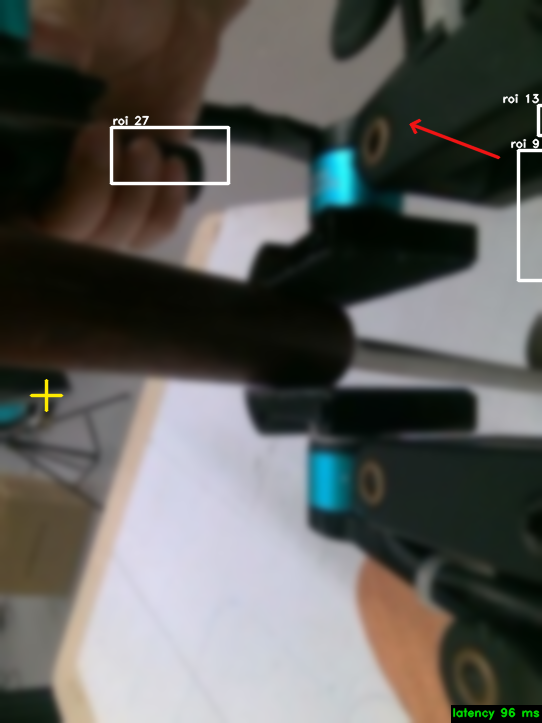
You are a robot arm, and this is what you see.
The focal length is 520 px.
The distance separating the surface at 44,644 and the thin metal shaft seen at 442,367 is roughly 2.644 m.
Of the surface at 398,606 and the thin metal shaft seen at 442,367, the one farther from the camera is the surface at 398,606.
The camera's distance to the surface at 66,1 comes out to 0.180 m.
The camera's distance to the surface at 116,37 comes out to 0.206 m.
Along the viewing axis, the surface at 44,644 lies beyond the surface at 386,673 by 1.964 m.
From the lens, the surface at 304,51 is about 1.841 m away.
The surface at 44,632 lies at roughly 2.240 m from the camera.
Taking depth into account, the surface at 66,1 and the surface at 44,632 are 2.634 m apart.
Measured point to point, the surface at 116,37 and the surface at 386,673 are 0.298 m apart.
